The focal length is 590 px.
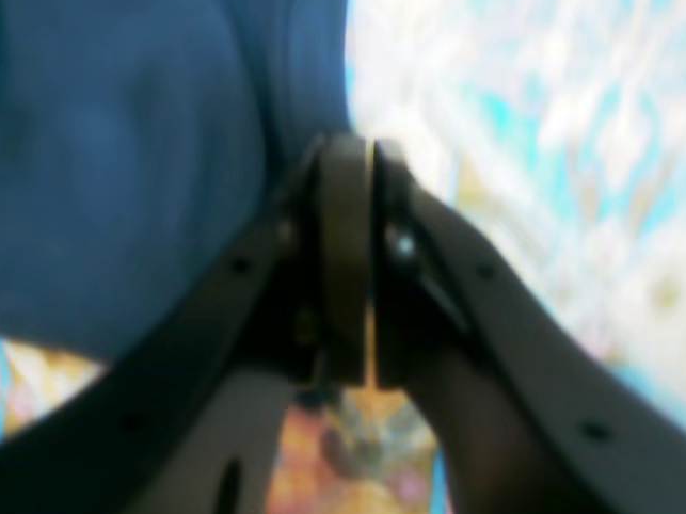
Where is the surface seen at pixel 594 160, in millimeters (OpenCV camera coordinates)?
(70, -27, 160)

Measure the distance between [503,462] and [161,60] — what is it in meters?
0.167

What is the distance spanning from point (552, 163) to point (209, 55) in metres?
0.110

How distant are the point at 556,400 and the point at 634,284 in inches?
4.63

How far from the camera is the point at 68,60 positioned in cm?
19.7

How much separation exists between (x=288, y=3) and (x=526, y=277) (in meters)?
0.109

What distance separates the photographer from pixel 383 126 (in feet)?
0.568

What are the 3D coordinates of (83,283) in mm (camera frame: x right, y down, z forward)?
(-92, 9, 211)

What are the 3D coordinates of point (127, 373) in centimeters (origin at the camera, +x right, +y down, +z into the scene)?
(-2.4, 1.3, 6.7)

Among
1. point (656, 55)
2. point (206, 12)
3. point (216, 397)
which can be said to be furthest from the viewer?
point (206, 12)

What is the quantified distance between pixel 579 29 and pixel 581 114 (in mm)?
23

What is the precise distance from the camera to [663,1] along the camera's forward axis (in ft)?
0.485

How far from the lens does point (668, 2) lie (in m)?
0.148

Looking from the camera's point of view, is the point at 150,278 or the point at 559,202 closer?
the point at 559,202

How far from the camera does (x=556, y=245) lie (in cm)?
16.7

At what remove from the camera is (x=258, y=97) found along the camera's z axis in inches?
7.13

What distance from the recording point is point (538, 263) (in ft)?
0.553

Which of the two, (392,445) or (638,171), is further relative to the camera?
(392,445)

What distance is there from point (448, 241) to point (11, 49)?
0.189m

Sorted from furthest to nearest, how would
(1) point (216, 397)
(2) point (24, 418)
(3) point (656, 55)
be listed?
(2) point (24, 418) > (3) point (656, 55) > (1) point (216, 397)

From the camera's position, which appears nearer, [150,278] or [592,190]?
[592,190]

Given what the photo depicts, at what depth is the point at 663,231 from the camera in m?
0.159

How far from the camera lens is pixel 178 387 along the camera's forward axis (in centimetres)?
6.4
